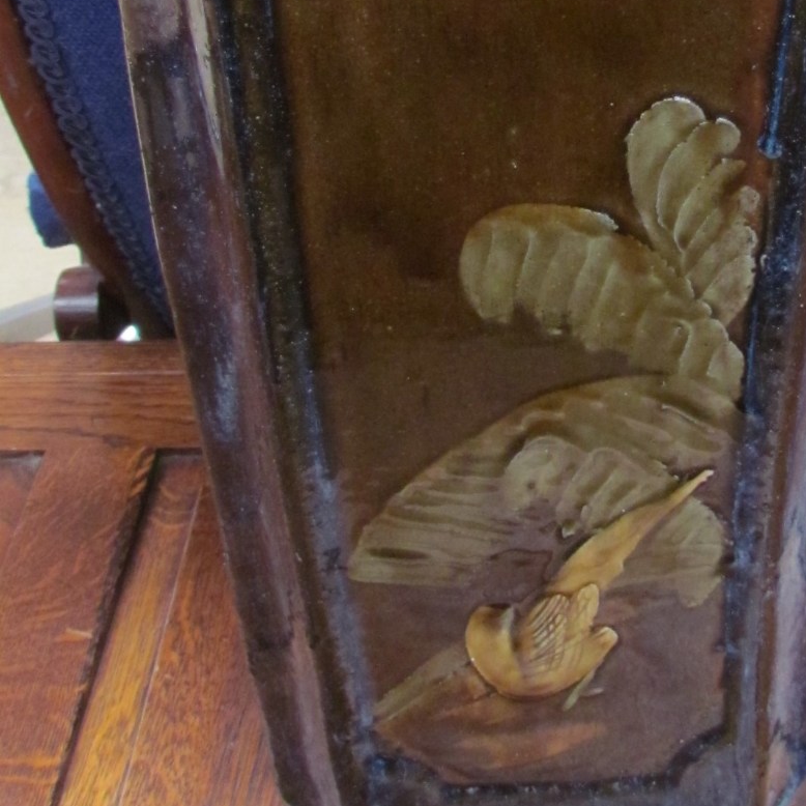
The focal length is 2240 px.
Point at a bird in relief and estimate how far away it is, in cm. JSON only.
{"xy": [563, 613], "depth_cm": 97.0}
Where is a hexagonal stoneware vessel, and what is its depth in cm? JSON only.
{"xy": [529, 37], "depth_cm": 83.3}
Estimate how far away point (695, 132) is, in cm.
85.2
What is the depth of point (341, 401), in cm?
91.5
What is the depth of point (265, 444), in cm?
92.8
